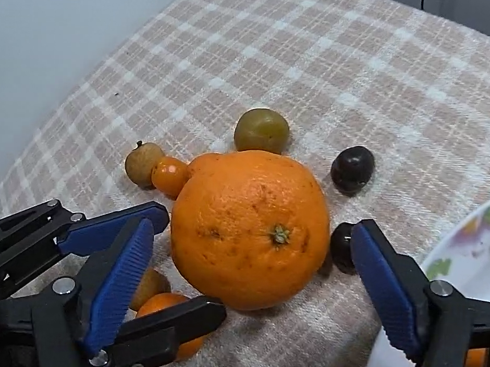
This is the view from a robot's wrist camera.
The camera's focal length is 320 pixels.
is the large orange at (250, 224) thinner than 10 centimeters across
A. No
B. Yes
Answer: B. Yes
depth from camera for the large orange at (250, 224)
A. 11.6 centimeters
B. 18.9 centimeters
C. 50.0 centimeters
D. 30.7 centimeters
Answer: A. 11.6 centimeters
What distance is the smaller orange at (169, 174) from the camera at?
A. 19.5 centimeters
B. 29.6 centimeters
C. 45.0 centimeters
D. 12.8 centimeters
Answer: A. 19.5 centimeters
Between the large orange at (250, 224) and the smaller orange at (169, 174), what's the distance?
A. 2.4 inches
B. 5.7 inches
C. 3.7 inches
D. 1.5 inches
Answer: C. 3.7 inches
